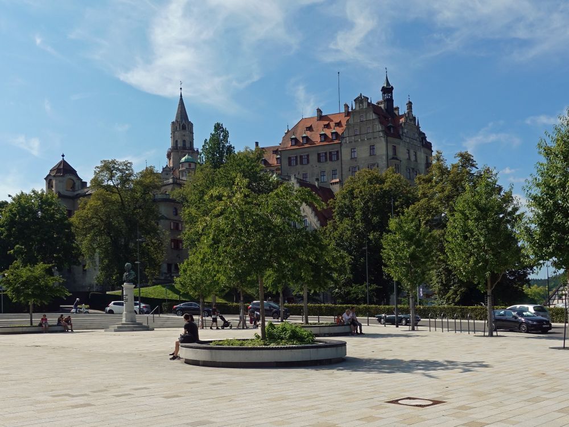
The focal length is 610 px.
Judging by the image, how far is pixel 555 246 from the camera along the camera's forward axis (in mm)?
23375

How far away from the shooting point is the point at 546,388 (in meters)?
13.0

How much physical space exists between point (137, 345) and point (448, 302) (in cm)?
3492

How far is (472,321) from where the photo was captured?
166 feet

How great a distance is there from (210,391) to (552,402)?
6624 millimetres

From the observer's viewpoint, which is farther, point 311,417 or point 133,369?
point 133,369

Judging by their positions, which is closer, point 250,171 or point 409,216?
point 409,216

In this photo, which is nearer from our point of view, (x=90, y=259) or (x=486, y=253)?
(x=486, y=253)

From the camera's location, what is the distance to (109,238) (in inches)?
2985

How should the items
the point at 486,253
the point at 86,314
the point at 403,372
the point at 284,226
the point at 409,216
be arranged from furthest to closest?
the point at 86,314 > the point at 409,216 > the point at 486,253 > the point at 284,226 > the point at 403,372

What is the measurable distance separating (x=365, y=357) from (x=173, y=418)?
1170 centimetres

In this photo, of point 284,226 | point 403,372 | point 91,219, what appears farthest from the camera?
point 91,219

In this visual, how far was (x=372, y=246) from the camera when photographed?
2734 inches

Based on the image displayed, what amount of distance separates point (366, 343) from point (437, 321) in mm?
26386

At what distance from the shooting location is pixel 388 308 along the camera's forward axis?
194 feet

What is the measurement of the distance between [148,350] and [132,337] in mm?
11600

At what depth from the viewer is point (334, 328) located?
31.8 meters

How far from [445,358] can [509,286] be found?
129ft

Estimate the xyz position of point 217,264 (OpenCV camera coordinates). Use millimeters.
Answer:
(-2205, 1665, 20078)

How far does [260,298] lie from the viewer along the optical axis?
19641mm

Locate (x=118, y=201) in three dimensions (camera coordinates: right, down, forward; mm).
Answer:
(-20586, -1443, 75938)

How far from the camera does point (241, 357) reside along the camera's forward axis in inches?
680

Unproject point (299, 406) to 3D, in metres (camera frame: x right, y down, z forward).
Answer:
(0.27, 3.41, 10.85)
